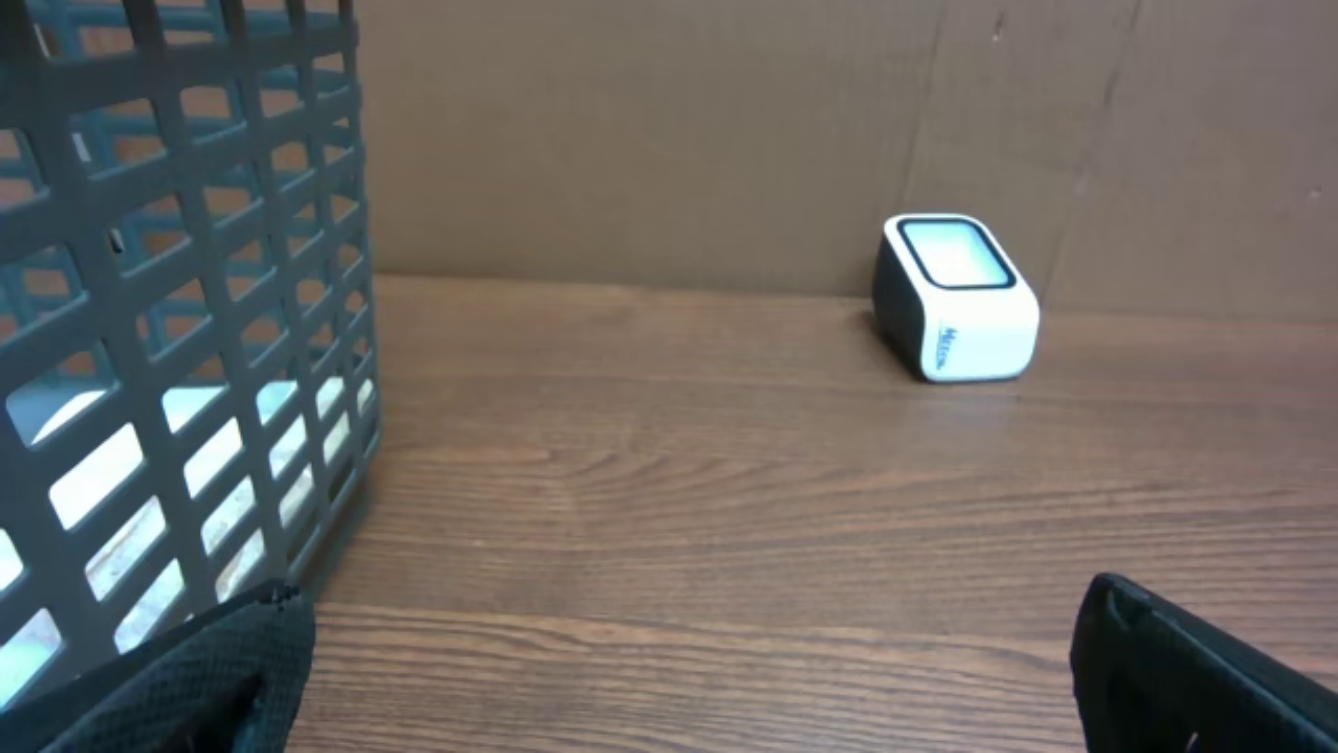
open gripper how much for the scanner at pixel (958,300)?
12cm

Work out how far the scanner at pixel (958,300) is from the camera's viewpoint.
47cm

